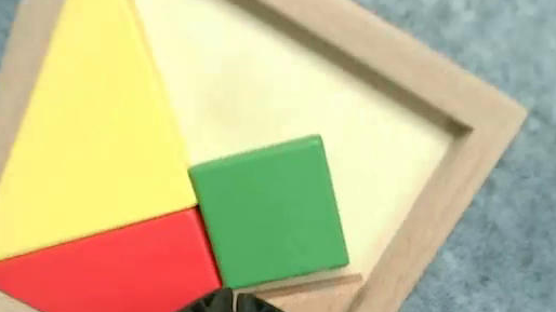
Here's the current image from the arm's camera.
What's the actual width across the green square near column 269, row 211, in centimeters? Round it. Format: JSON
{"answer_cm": 4}
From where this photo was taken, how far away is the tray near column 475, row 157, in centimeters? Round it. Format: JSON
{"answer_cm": 12}
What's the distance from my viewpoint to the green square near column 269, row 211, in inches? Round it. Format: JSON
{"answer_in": 5}
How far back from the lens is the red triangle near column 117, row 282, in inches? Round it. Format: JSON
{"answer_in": 5}
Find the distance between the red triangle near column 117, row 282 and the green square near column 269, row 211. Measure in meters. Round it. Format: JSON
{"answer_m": 0.05}
